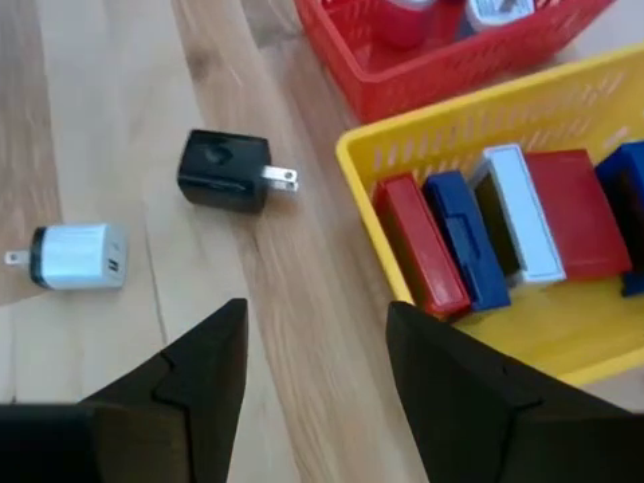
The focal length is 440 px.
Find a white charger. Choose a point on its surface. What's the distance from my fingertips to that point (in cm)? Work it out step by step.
Where the fingertips would meet: at (320, 318), depth ≈ 10.9 cm
White charger: at (78, 255), depth ≈ 19.6 cm
Ahead = object depth − fingertip depth = 19.6 − 10.9 = 8.7 cm
Right of the fingertips ≈ -10.1 cm
Down from the fingertips ≈ -1.3 cm
Total distance = √(ahead² + right² + down²) = √(8.7² + (-10.1)² + (-1.3)²) = 13.4 cm
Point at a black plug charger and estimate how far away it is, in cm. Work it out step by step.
Location: (224, 169)
Opposite edges: (182, 161), (298, 184)
Apparent span = √((298 − 182)² + (184 − 161)²) = 118 px
True span ≈ 5.6 cm
Distance = focal length × true span / apparent span = 440 × 5.6 / 118 = 20.9 cm
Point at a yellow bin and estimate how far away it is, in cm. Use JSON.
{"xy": [600, 334], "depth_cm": 19.3}
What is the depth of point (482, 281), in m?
0.173
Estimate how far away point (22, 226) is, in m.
0.235
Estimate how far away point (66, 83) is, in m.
0.267
